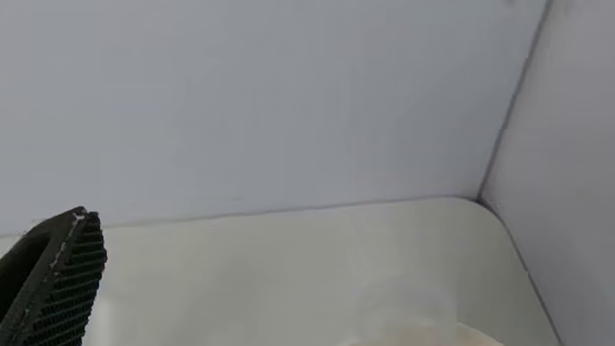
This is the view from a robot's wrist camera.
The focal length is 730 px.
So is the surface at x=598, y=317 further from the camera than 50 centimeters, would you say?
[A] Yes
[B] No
B
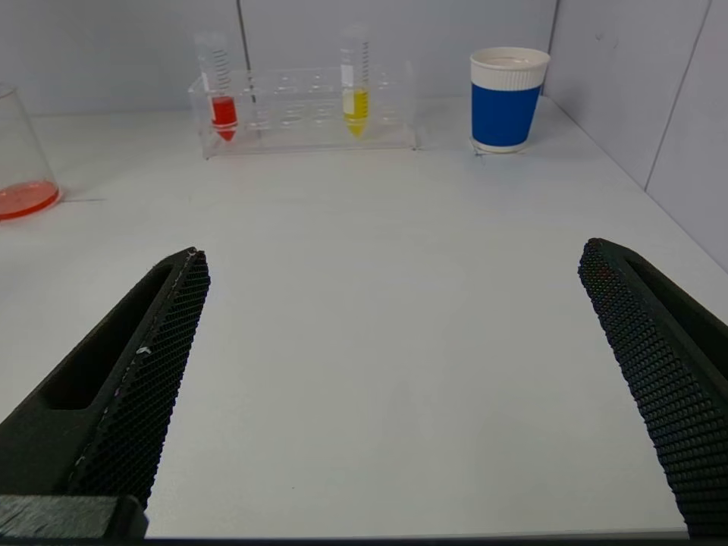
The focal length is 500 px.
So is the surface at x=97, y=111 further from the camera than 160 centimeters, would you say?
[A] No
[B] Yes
A
